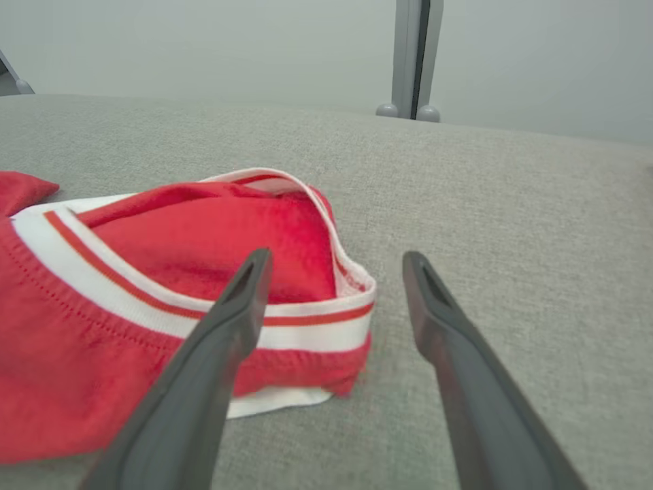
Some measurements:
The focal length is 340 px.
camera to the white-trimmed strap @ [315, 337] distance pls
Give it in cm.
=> 12.0
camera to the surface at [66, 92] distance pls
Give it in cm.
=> 81.6
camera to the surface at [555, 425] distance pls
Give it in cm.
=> 11.5
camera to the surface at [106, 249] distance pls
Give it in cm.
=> 11.3
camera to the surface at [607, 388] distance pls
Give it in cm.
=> 12.2
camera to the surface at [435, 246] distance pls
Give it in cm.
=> 17.6
